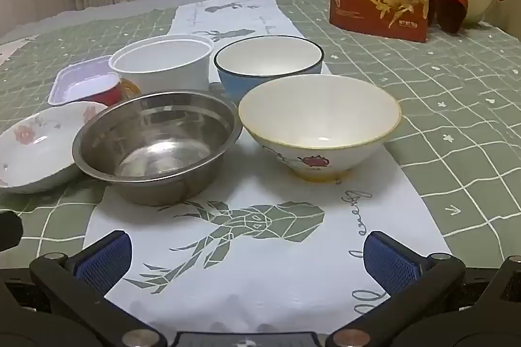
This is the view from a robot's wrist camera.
**Measured against the steel bowl at x=160, y=146, does the green checked cloth at x=509, y=142 sit left or right in the frame?**
right

**Would the robot find the steel bowl at x=160, y=146 too wide for its fingers, which open to 20 cm?**
no

**To reach the green checked cloth at x=509, y=142, which way would the white bowl at x=322, y=122 need to slide across the image, right or left?**
right

